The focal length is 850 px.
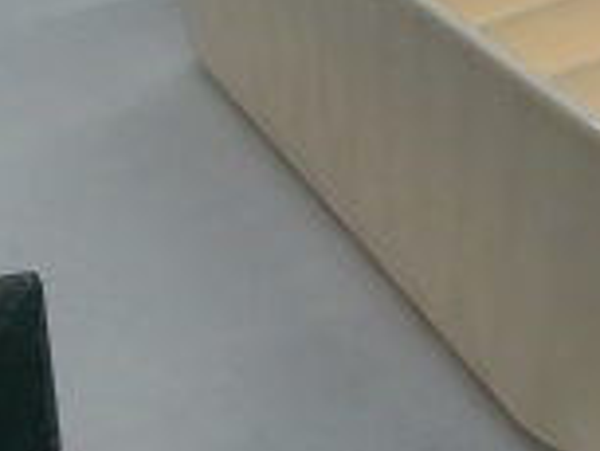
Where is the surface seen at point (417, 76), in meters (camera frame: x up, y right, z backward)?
(0.028, 0.022, -0.158)

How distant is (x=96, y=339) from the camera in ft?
0.700

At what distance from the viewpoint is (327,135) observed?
8.43 inches

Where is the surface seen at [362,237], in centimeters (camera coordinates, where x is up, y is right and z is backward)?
(-0.3, 1.7, -22.1)

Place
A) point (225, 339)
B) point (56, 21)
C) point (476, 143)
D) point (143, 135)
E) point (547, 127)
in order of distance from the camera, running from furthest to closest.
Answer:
point (56, 21) > point (143, 135) > point (225, 339) > point (476, 143) > point (547, 127)

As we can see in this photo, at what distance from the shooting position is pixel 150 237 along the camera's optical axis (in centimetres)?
24.0

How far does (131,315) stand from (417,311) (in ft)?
0.239

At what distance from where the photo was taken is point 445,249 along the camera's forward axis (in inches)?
7.00

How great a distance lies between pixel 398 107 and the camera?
6.76 inches

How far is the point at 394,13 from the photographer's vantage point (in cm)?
15.7

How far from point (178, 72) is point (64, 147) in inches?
2.04

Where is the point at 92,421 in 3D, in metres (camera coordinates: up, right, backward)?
(-0.045, -0.047, -0.195)

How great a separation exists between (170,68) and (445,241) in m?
0.159

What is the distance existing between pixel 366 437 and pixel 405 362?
0.023 metres

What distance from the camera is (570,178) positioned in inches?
5.03

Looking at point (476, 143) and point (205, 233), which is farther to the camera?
point (205, 233)

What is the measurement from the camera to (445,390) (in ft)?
0.640

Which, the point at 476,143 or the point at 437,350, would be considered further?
the point at 437,350

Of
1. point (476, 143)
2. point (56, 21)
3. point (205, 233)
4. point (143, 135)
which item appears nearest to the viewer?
point (476, 143)

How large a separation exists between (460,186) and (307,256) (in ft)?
0.253

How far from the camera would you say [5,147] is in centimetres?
27.5

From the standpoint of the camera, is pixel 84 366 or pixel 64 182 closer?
pixel 84 366

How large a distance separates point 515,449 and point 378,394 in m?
0.034
